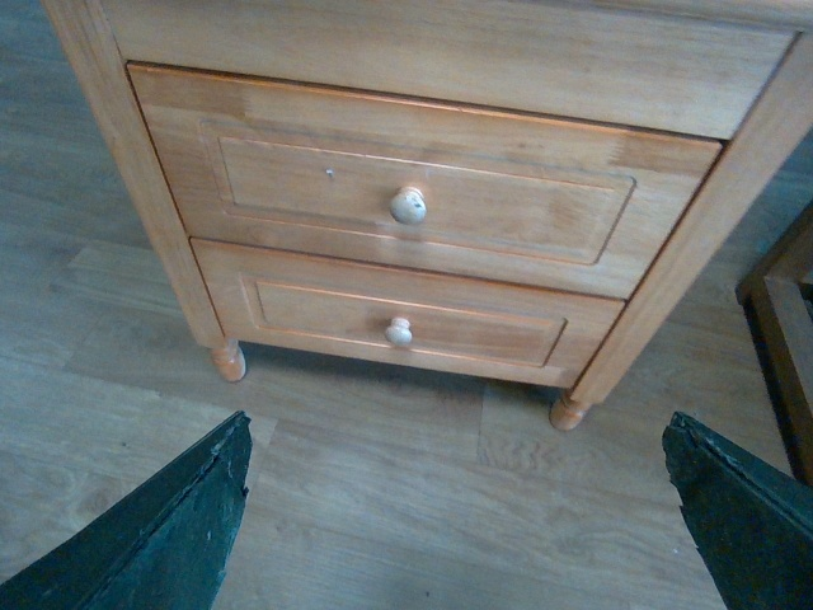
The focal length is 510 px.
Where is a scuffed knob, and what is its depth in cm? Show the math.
Location: (408, 206)
Edge pixels: (408, 187), (408, 224)
Span in the image = 224 - 187 = 37 px
Actual span ≈ 2.5 cm
Depth = focal length × actual span / span in the image = 510 × 2.5 / 37 = 34.5 cm
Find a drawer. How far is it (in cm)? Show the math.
Location: (314, 304)
Edge pixels: (209, 288), (598, 345)
Span in the image = √((598 - 209)² + (345 - 288)²) = 393 px
Actual span ≈ 36.7 cm
Depth = focal length × actual span / span in the image = 510 × 36.7 / 393 = 47.6 cm
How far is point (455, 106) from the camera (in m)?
0.305
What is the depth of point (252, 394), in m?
0.619
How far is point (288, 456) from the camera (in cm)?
57.4
